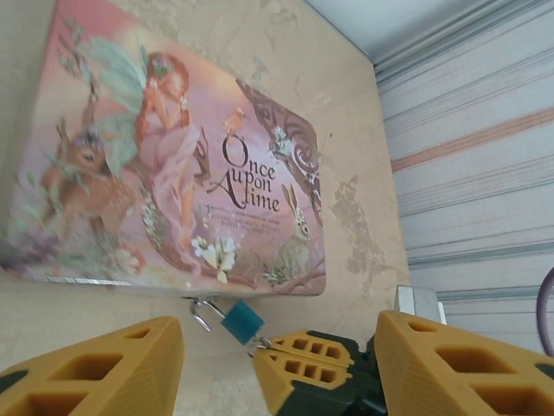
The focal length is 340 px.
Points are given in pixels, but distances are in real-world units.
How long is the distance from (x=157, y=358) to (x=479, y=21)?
34.24 inches

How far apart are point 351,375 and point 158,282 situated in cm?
13.8

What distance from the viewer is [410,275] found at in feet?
2.353

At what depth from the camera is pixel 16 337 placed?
209 mm

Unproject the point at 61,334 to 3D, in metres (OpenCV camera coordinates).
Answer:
(-0.144, 0.087, 0.227)

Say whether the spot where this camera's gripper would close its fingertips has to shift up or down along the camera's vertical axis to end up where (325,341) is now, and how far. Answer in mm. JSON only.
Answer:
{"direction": "down", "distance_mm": 64}

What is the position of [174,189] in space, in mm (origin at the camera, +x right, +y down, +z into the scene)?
(-65, -11, 221)

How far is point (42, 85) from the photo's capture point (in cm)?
17.6

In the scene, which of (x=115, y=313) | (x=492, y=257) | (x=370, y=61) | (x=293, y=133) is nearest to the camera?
(x=115, y=313)

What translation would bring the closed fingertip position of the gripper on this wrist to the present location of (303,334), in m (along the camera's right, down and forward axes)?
(0.022, 0.062, 0.158)

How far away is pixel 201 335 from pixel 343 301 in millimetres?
234

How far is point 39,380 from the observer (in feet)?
0.202

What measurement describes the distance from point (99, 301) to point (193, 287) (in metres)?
0.090

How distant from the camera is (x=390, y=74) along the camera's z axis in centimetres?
81.8

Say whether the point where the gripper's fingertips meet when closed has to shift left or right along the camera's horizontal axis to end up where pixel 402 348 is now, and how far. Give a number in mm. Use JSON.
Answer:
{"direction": "right", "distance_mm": 28}

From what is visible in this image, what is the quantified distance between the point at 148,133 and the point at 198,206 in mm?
57

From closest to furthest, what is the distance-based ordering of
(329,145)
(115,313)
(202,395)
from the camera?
(115,313)
(202,395)
(329,145)

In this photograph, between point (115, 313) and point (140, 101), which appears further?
point (115, 313)

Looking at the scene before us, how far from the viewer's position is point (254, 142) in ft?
0.941

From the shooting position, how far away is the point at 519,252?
0.593m

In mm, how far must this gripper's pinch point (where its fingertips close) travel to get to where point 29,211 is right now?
139

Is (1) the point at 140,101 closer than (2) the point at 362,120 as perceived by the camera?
Yes

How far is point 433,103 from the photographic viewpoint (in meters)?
0.739

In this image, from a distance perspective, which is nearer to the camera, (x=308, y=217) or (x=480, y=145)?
(x=308, y=217)

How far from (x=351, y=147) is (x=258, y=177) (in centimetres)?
36.4

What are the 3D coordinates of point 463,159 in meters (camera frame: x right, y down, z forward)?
(0.386, -0.095, 0.680)

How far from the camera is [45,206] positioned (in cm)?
16.6
